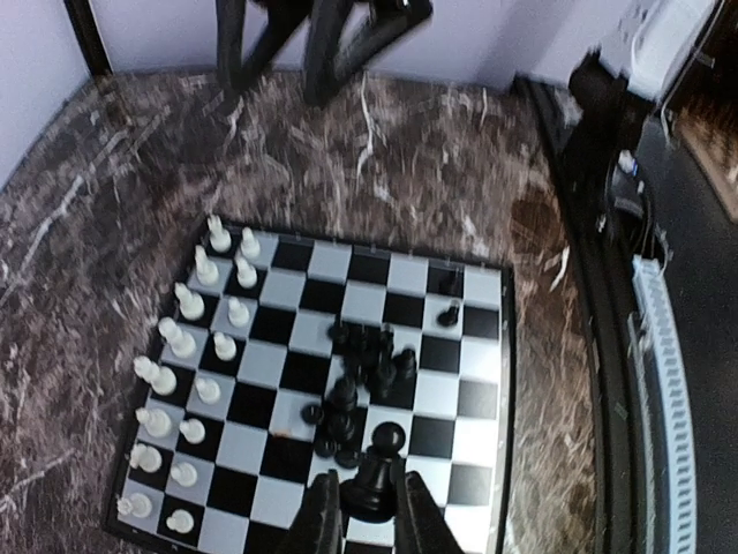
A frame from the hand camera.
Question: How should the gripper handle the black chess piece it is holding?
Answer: It should hold the piece gently but securely and keep it clear of the other pieces while moving it.

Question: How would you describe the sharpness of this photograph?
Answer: The image is somewhat soft and blurry, with limited fine detail on the chess pieces.

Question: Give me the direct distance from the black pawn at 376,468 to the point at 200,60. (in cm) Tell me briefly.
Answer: Roughly 68.4 cm in a straight line.

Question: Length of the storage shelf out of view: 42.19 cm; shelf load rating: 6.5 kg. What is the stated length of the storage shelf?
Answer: 42.19 cm

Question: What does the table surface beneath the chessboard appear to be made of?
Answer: It appears to be made of brown marble or a marble-patterned material with pale veins.

